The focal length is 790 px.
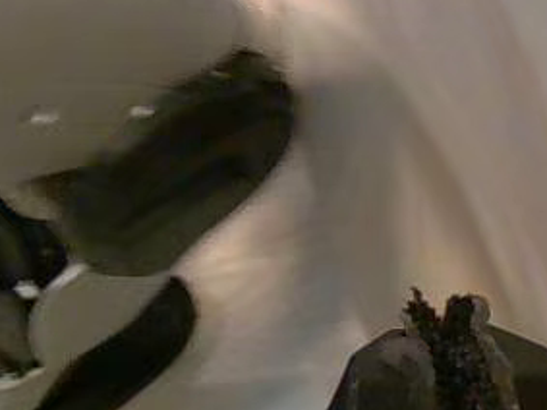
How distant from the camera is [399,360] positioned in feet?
0.266

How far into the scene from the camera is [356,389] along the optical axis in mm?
76

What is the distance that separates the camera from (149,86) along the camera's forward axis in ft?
0.668

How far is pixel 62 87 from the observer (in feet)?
0.582

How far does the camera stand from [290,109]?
0.808ft

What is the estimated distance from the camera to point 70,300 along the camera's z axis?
1.019 feet

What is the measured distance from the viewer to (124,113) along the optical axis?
0.202 m

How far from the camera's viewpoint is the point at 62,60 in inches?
6.84
